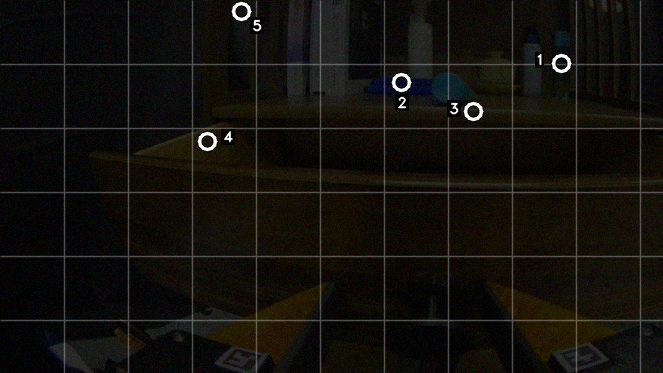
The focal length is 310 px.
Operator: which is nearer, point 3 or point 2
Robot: point 3
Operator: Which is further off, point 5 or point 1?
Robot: point 5
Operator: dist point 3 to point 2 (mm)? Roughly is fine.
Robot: 227
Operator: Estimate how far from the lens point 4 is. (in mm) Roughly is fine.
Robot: 322
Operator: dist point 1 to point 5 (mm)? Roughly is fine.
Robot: 963
